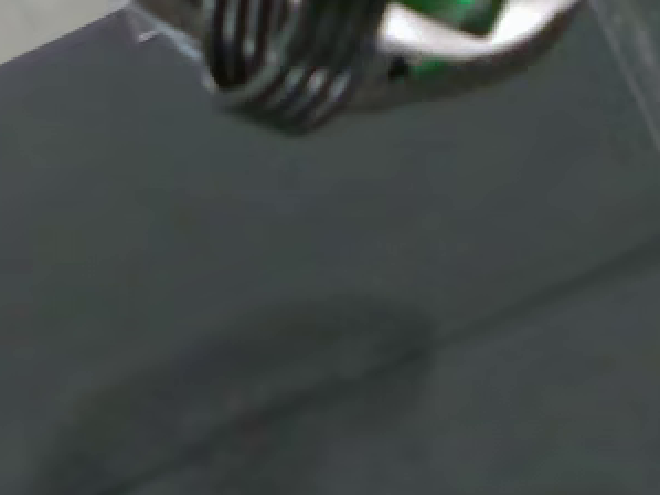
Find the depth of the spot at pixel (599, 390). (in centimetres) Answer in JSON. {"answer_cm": 46.2}
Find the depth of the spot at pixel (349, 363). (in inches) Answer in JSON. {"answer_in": 20.0}
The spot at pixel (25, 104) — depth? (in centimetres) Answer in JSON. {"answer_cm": 70.3}
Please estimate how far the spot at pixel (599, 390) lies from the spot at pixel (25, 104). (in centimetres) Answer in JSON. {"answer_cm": 36.8}
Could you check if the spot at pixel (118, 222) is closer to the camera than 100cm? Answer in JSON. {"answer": true}
